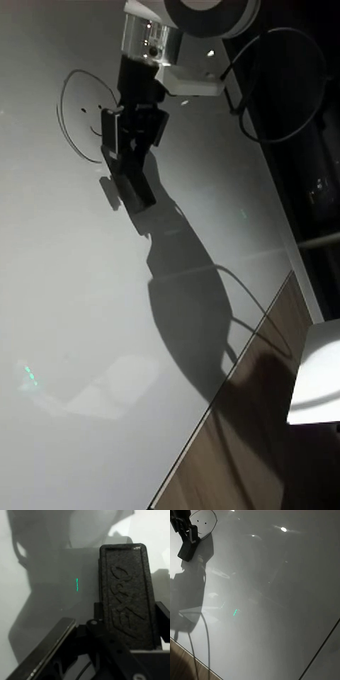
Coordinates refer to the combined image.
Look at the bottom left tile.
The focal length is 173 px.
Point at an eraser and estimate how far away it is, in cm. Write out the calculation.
Pixel: (125, 585)
Endpoints: (99, 600), (153, 593)
Size in pixels = √((153 - 99)² + (600 - 593)²) = 54 px
Actual size ≈ 4.8 cm
Depth = focal length · actual size / size in pixels = 173 · 4.8 / 54 = 15.4 cm
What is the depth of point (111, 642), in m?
0.09
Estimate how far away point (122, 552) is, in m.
0.17
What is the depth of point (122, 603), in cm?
15.2
